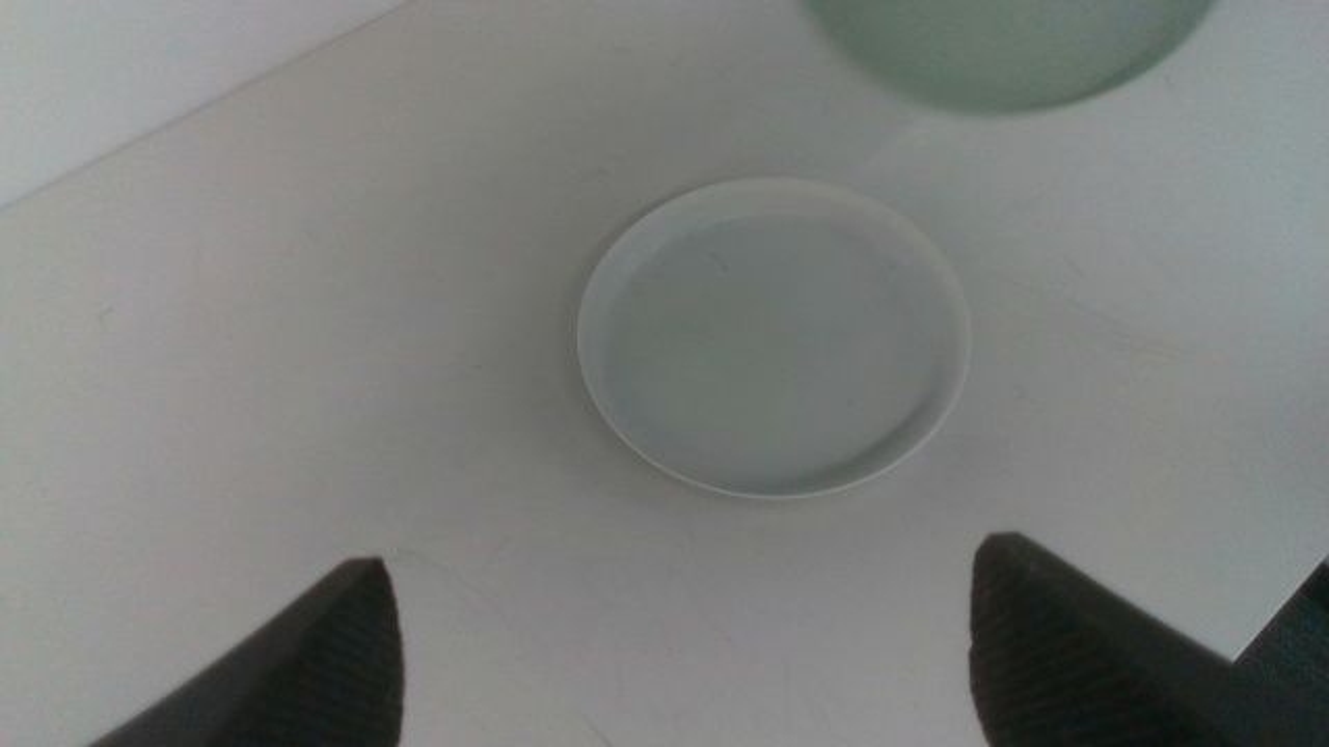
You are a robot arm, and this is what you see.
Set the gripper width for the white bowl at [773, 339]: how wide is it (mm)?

Probably around 190mm.

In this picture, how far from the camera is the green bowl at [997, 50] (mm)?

Somewhere near 384mm.

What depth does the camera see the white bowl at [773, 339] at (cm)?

I'd say 46.4cm.

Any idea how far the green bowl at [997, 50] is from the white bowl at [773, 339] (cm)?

It's about 16.1cm.

